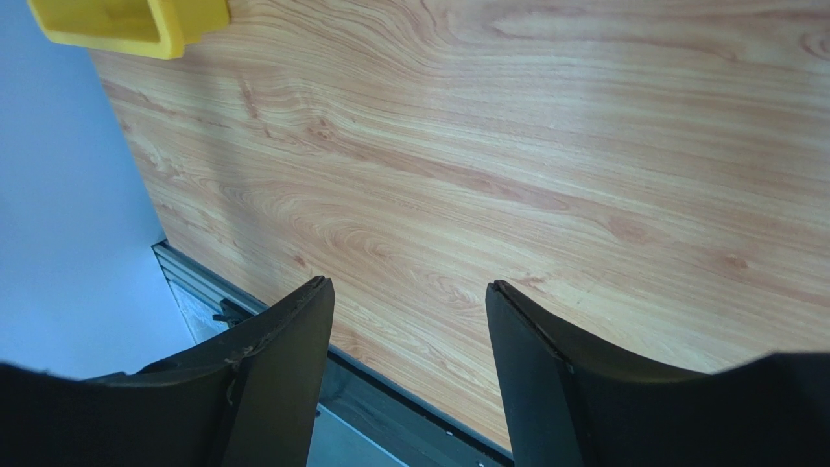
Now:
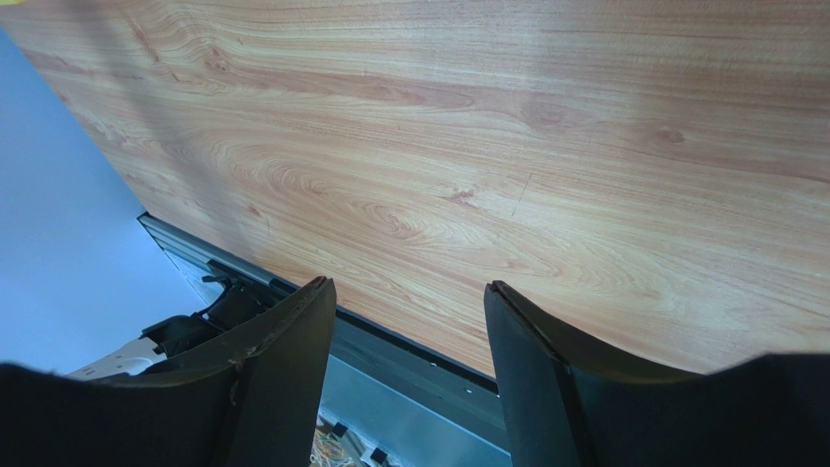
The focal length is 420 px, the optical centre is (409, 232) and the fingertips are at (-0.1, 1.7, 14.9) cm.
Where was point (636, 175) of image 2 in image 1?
[700, 287]
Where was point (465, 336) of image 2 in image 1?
[494, 408]
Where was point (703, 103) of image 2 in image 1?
[767, 243]
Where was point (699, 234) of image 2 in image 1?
[748, 343]
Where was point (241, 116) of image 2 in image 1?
[325, 177]
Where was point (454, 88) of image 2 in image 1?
[553, 194]
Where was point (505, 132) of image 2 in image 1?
[590, 236]
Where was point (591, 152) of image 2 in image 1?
[663, 263]
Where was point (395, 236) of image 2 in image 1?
[450, 305]
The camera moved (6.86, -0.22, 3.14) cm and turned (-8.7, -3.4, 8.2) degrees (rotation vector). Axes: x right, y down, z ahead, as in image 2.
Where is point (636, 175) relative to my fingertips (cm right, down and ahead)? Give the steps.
Match in image 1: (700, 287)
Lens distortion: small
Corrected for the turn = (700, 287) rotated by (8.7, 3.4, -8.2) degrees = (739, 178)
Parallax in x = 739 - 636 = 103 px
Pixels from centre = 739 - 409 = 330 px
Depth = (focal length * move right - pixels from centre * move ahead) / parallax = (420 * 6.86 - 330 * 3.14) / 103 = (2881.2 - 1036.2) / 103 = 1845 / 103 = 17.9 cm
Right of the camera = (x - centre x) * depth / focal length = (636 - 409) * 17.9 / 420 = 9.7 cm
Down from the camera = (y - centre y) * depth / focal length = (175 - 232) * 17.9 / 420 = -2.4 cm
From the fingertips = (right, down, depth) - fingertips = (9.7, -2.4, 17.9) - (-0.1, 1.7, 14.9) = (9.8, -4.1, 3.0) cm
Between the fingers? no
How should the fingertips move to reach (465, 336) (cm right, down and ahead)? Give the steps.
Match in image 1: (494, 408)
Lens distortion: small
Corrected for the turn = (494, 408) rotated by (8.7, 3.4, -8.2) degrees = (535, 324)
Parallax in x = 535 - 465 = 70 px
Pixels from centre = 535 - 409 = 126 px
Depth = (focal length * move right - pixels from centre * move ahead) / parallax = (420 * 6.86 - 126 * 3.14) / 70 = (2881.2 - 395.64) / 70 = 2485.56 / 70 = 35.5 cm
Right of the camera ~ 4.8 cm
Down from the camera ~ 8.9 cm
From the fingertips = (right, down, depth) - fingertips = (4.8, 8.9, 35.5) - (-0.1, 1.7, 14.9) = (4.9, 7.2, 20.6) cm
Between the fingers? no
